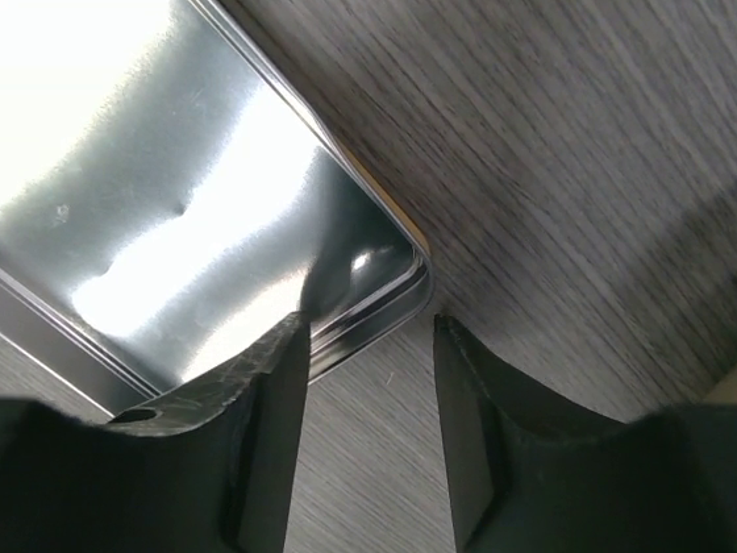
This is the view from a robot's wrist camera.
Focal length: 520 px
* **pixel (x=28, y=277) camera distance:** 0.161 meters.
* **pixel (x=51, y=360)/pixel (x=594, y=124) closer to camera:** Pixel (x=594, y=124).
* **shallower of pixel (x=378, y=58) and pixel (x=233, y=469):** Pixel (x=233, y=469).
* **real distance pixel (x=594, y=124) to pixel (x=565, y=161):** 0.010 meters.
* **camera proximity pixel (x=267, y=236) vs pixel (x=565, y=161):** Pixel (x=565, y=161).
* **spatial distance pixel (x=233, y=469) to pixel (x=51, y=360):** 0.139 meters.
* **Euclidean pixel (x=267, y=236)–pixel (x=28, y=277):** 0.081 meters.
